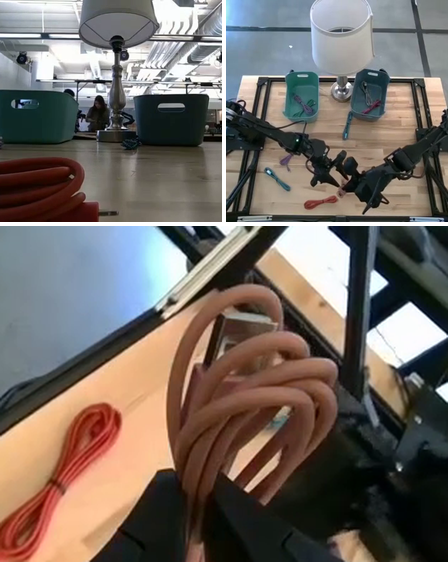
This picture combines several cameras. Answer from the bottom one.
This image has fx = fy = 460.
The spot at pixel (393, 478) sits 7 in from the camera.
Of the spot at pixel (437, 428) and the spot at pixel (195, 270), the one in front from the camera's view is the spot at pixel (195, 270).
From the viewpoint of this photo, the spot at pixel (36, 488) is 13 in away.
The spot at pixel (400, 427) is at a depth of 25 in.
